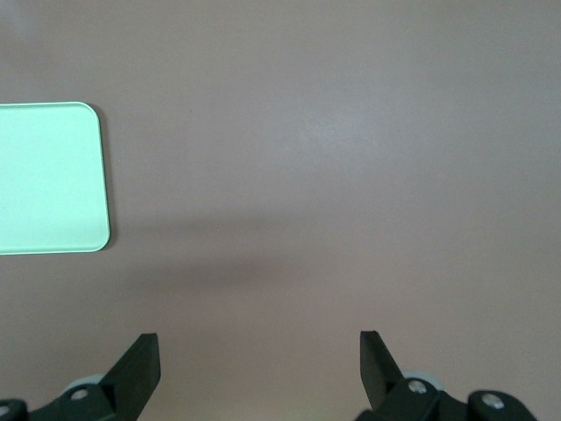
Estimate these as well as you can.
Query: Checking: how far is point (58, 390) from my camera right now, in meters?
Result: About 0.675 meters from the camera.
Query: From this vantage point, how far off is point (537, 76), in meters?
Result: Depth: 0.587 meters.
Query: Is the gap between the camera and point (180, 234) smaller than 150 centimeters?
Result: Yes
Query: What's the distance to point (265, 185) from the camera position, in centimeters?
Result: It's 61.7 centimeters away.
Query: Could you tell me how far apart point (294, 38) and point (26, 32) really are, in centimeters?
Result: Looks like 45.9 centimeters.
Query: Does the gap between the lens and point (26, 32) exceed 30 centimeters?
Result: Yes
